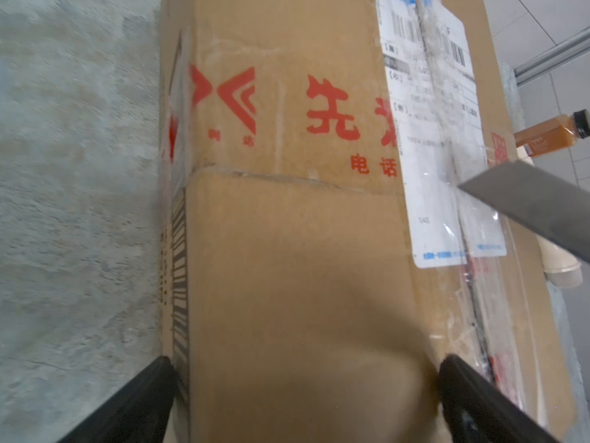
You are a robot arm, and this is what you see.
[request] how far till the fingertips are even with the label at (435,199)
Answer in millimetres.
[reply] 41 mm forward.
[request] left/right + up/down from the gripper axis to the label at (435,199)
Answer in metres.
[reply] Go 0.055 m to the right and 0.041 m up.
